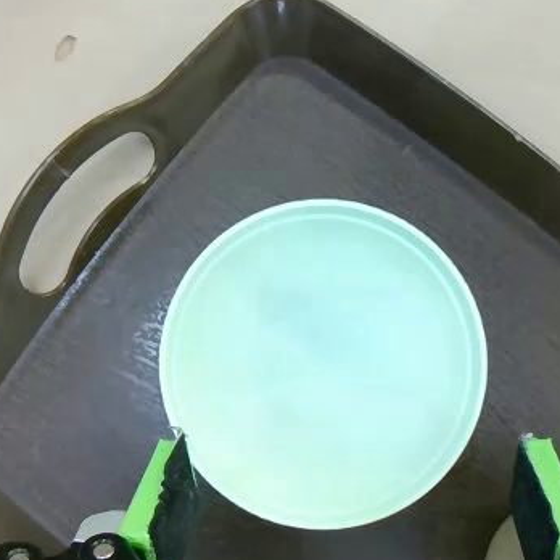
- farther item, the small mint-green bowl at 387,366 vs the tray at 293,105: tray
